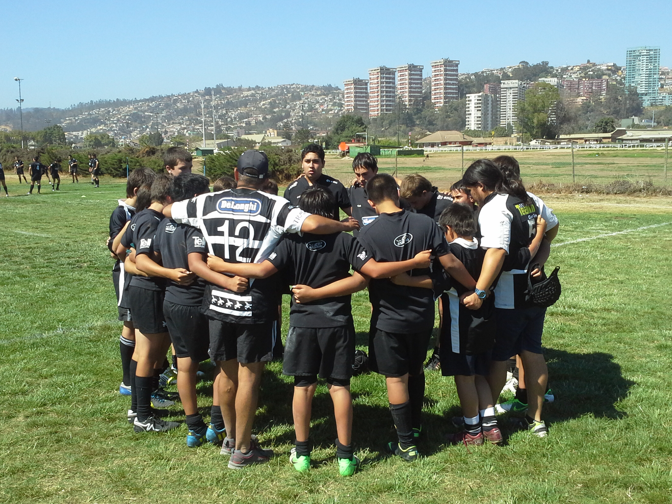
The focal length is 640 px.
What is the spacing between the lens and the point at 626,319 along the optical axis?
7874 mm

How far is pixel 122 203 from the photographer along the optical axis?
5.44 m

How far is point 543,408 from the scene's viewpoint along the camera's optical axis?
522cm

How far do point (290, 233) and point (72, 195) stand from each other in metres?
27.6

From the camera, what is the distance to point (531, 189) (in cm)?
2603

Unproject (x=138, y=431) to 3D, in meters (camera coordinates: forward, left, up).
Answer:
(4.93, 1.51, -1.37)

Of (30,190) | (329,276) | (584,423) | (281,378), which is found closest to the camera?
(329,276)

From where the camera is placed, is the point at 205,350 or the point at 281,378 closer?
the point at 205,350

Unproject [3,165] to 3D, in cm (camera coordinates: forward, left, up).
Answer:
(4886, 2497, 652)

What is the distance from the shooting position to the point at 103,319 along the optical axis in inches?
322

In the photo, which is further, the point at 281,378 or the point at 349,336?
the point at 281,378

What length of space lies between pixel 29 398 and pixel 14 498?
1.78 metres

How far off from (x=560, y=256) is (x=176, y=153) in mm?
8730

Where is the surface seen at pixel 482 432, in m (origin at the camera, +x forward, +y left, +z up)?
(4.60, -1.06, -1.30)

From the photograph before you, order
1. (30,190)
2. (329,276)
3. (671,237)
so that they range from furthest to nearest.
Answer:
(30,190) > (671,237) > (329,276)

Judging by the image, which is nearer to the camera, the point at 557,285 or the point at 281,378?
the point at 557,285

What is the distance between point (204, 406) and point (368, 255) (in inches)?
94.8

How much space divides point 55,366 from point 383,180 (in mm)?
4147

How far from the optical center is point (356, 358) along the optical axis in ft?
20.5

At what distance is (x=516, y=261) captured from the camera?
15.1ft

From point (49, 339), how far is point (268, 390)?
3003 mm

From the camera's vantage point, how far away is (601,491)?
3843mm

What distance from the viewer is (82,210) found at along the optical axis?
22340 millimetres
